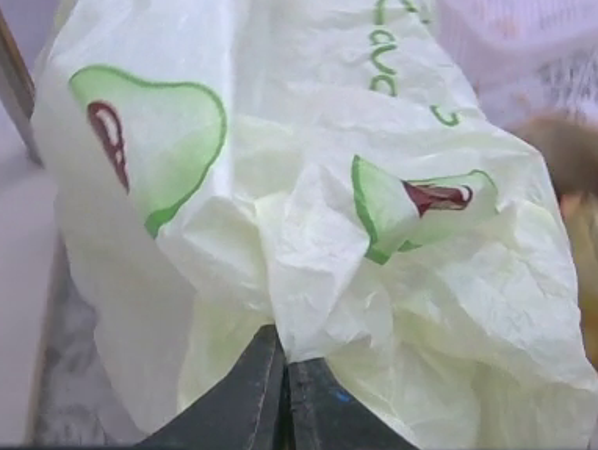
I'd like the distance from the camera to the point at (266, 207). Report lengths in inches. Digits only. 5.4
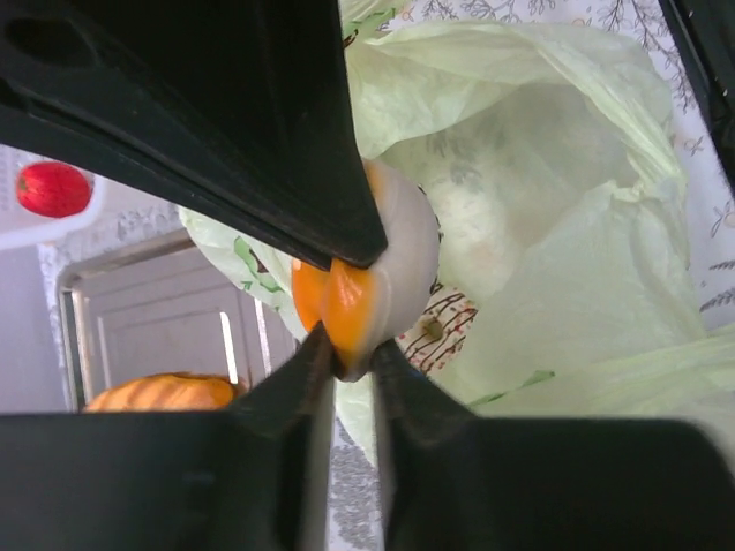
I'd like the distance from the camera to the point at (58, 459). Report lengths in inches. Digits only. 1.2
